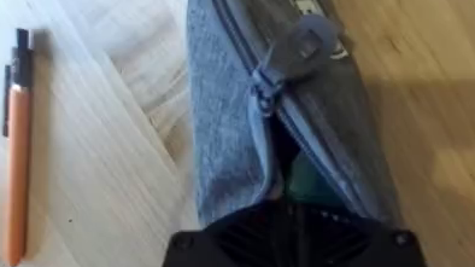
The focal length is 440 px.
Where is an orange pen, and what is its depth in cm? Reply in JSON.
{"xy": [21, 69], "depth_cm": 26.2}
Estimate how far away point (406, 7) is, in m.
0.25
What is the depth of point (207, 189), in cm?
21.6
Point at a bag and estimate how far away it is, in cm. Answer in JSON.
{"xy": [282, 120], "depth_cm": 18.7}
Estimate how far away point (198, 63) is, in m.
0.22
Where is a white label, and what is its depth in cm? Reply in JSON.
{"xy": [304, 1], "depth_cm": 21.6}
